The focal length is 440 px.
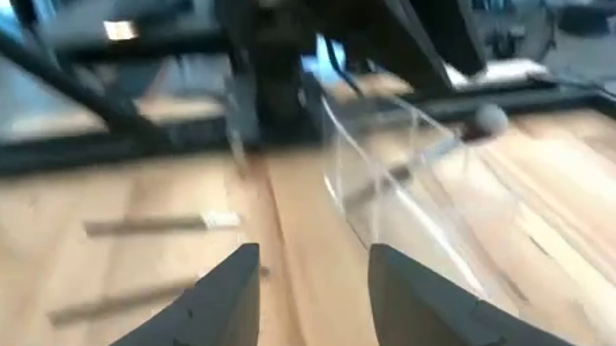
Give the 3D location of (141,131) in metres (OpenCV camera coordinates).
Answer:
(-0.175, -0.043, 0.448)

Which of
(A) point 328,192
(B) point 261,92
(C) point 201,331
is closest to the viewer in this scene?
(C) point 201,331

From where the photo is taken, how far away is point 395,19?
0.213 m

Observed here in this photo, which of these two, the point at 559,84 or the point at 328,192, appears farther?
the point at 559,84

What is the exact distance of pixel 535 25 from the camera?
8.549ft

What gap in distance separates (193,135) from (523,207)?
0.323 meters

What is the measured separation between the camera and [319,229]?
0.353m

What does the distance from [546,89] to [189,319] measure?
59.3cm

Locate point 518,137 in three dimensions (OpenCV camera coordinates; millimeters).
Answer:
(220, -37, 476)

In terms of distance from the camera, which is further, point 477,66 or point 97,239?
point 97,239

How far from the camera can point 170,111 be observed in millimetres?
565

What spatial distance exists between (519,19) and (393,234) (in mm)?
2801

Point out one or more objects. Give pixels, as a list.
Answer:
- holder [397, 173]

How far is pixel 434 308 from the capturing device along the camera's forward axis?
0.073 meters

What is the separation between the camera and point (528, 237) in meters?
0.337

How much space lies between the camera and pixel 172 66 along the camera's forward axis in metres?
0.734

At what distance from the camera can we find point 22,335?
26.7 centimetres

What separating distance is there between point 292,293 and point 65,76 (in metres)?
0.306
